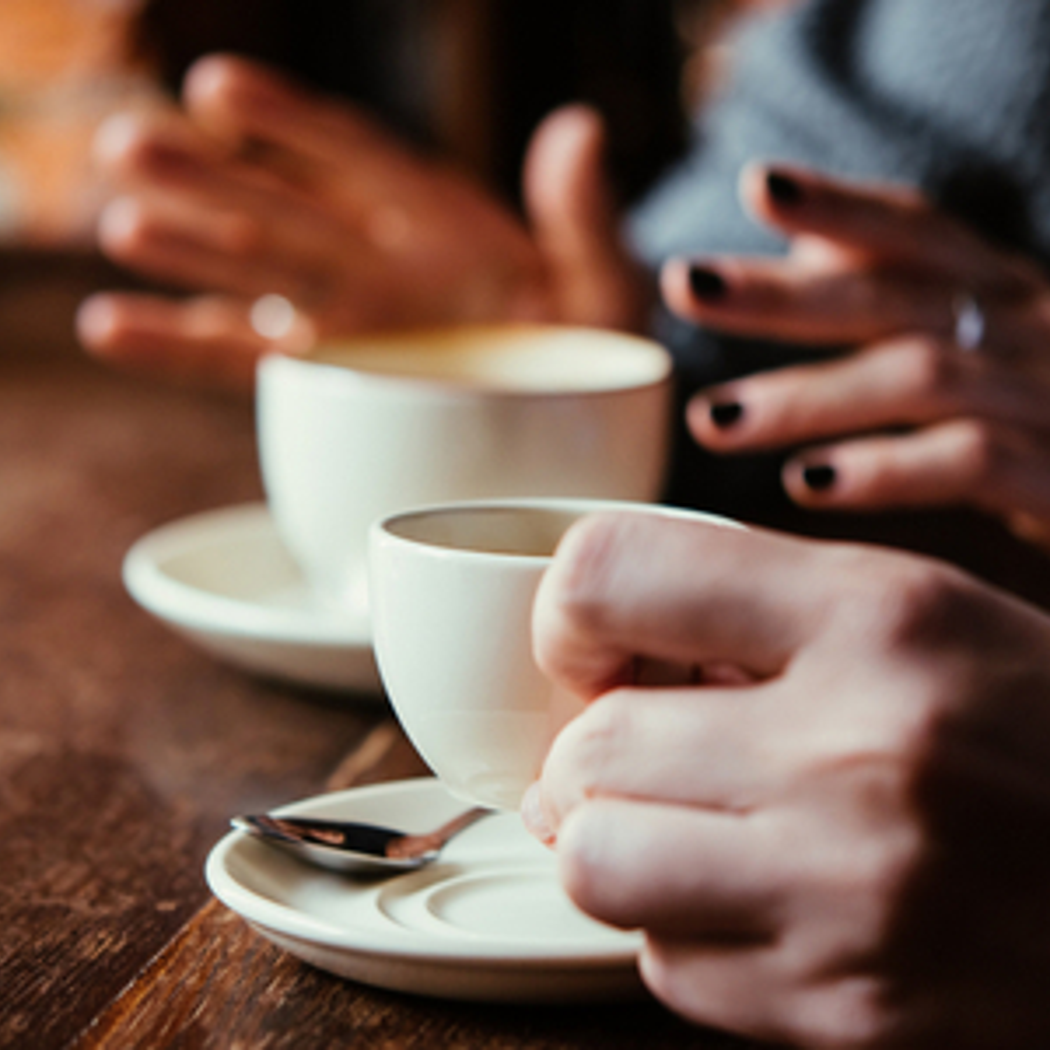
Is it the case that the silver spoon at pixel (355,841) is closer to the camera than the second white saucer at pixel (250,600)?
yep
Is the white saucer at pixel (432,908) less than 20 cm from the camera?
nope
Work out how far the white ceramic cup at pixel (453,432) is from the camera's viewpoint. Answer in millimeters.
It's roughly 504 mm from the lens.
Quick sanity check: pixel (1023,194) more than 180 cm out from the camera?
nope
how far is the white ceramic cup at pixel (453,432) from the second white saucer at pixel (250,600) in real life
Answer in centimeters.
Straight line: 11.3 cm.
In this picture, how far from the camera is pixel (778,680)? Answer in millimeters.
Estimated at 332 mm.
